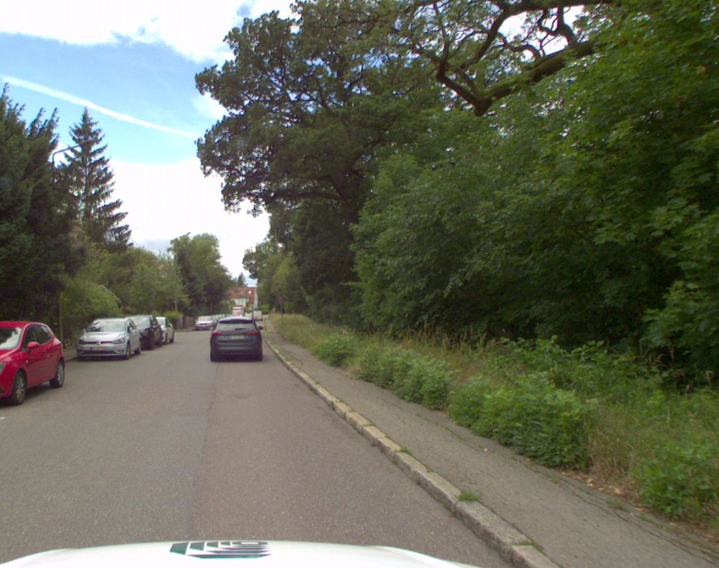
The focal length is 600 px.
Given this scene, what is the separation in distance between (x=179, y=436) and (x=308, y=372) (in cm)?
719

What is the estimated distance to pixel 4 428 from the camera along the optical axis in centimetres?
687

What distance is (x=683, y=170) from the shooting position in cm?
890

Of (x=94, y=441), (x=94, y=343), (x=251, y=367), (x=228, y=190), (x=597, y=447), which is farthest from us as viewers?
(x=228, y=190)

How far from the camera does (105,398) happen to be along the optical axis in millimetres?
9947

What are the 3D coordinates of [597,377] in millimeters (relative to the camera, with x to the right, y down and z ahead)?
(2849, 1182, 8483)

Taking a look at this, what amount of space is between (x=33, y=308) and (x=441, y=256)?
12824 millimetres

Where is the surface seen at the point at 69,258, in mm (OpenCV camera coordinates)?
(-10717, -1008, 20480)

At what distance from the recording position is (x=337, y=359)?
17058mm

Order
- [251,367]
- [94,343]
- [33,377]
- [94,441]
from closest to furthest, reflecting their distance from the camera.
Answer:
[94,441], [33,377], [251,367], [94,343]

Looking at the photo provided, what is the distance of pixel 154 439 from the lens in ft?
22.3

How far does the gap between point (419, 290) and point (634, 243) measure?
30.2ft

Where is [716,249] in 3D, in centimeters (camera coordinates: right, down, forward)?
(382, -35, 795)

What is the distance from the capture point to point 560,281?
1289 cm

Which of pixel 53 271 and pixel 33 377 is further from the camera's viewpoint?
pixel 53 271

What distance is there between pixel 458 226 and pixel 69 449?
36.7 feet

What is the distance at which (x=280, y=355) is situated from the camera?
19895 millimetres

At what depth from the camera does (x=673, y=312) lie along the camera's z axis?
8.87 m

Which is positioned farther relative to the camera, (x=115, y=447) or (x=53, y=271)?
(x=53, y=271)

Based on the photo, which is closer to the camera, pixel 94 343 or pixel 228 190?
pixel 94 343

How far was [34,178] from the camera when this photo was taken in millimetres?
14225

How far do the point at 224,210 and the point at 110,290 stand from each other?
8630 mm

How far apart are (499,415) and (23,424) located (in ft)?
19.8
